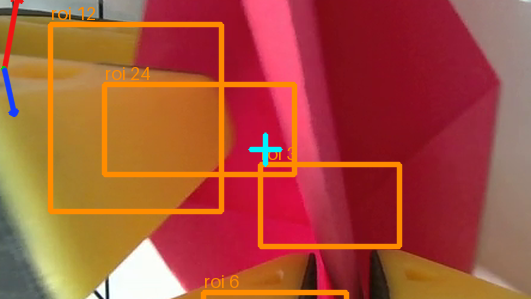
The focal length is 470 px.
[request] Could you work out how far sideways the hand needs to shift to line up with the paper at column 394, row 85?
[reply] Right by 0.011 m.
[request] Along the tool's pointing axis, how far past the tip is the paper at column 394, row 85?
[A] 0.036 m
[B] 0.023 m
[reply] B
